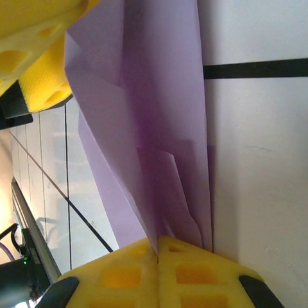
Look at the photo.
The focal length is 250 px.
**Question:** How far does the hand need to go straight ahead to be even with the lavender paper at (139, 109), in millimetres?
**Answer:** 26 millimetres

